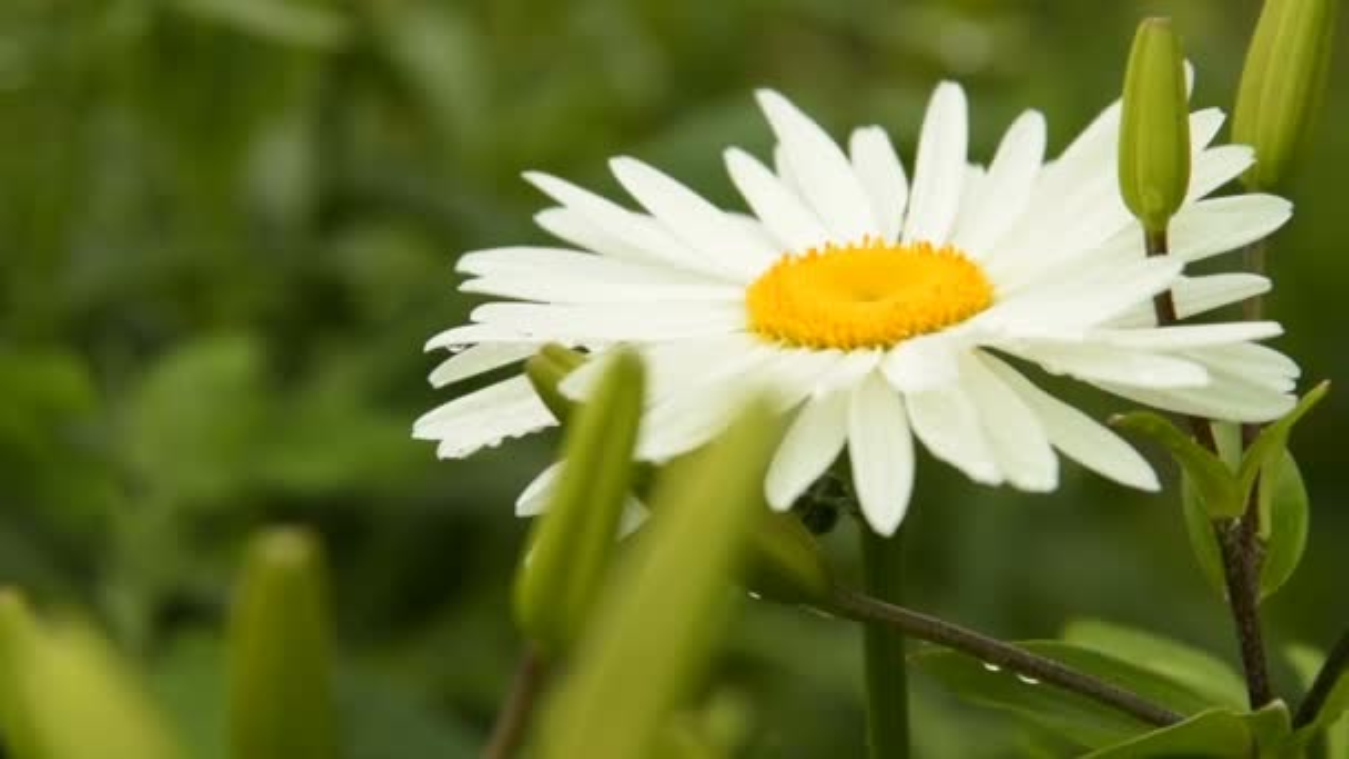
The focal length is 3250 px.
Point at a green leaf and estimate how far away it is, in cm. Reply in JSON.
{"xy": [1059, 700], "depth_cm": 33.9}
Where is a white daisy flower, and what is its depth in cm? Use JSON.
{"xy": [881, 305], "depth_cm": 34.4}
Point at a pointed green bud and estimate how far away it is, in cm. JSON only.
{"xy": [582, 509], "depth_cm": 24.9}
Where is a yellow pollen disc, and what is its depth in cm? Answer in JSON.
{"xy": [866, 296], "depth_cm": 35.3}
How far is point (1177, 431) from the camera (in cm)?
31.7
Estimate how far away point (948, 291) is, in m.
0.350
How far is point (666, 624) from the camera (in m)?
0.221
